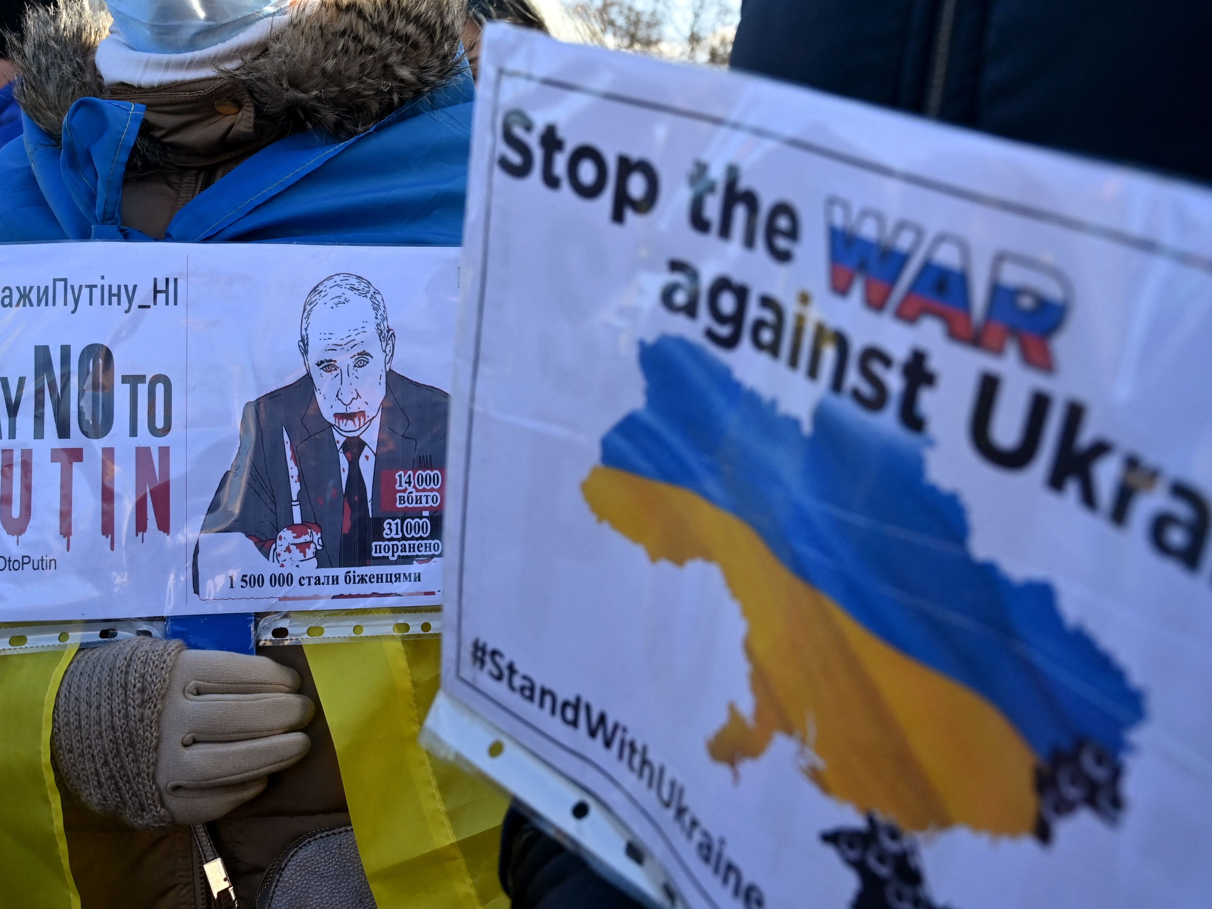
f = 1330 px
Query: Would the beige knit glove located at (174,730) make it through a 8.3in-wide passage?
Options: No | Yes
Result: Yes
